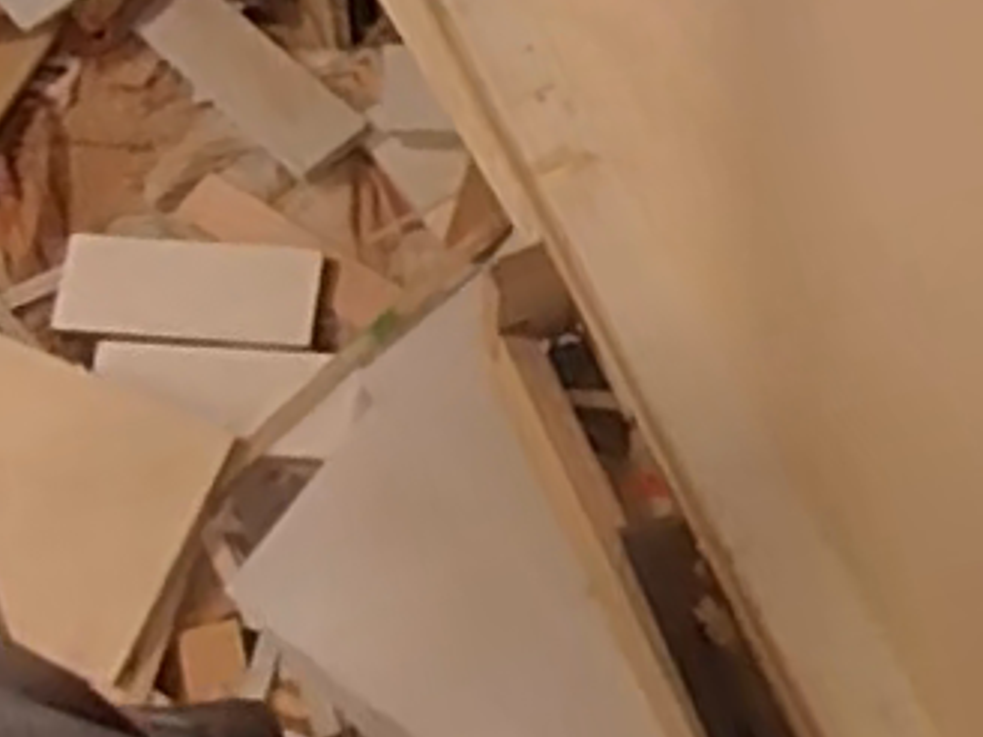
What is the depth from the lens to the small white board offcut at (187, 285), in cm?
147.1
